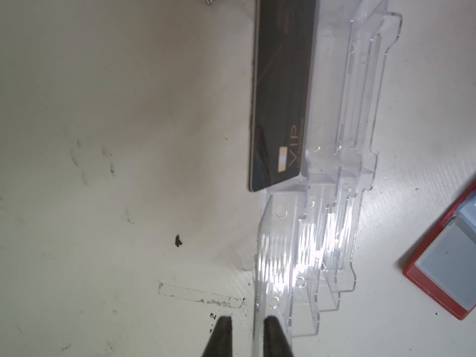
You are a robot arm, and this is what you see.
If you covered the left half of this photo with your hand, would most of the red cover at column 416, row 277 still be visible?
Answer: yes
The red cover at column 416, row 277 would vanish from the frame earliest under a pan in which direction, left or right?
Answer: left
